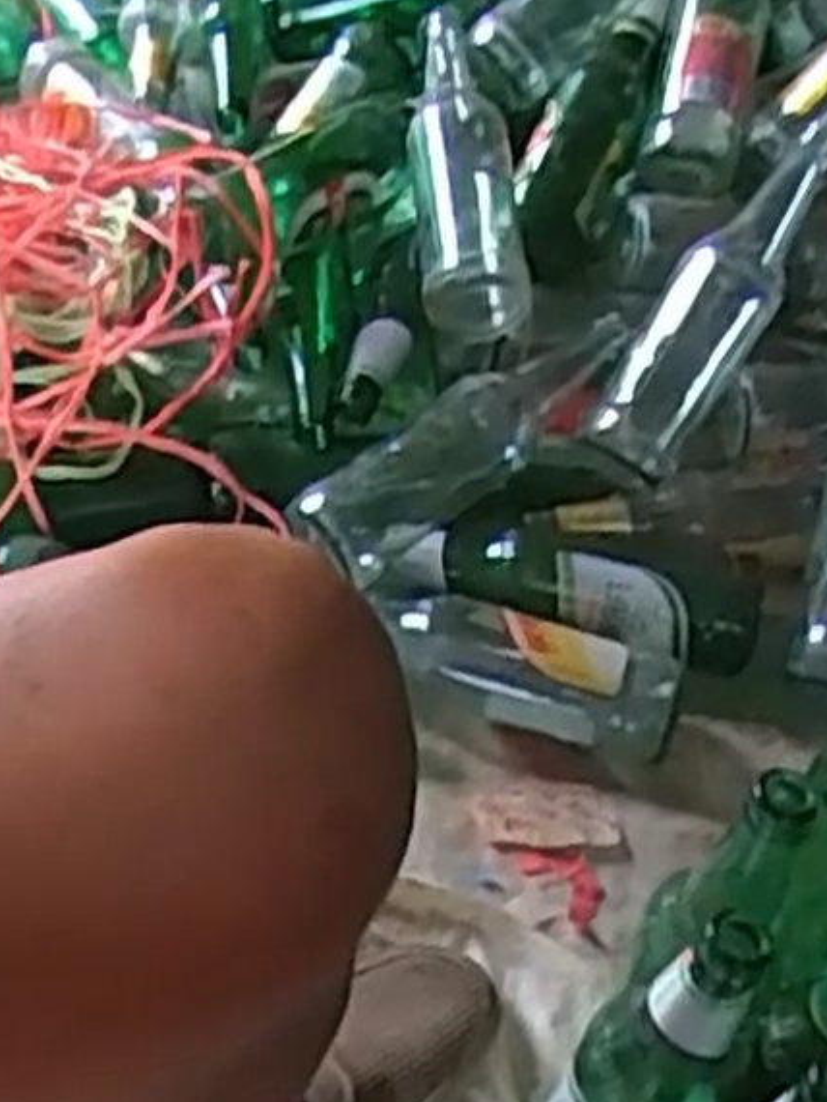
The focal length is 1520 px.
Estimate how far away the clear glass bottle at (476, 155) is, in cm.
109.4
